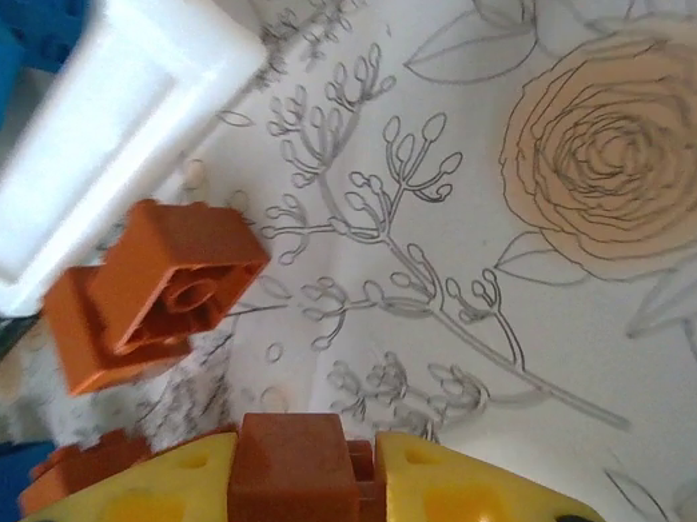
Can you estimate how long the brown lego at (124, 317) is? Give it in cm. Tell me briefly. Looks like 6.5 centimeters.
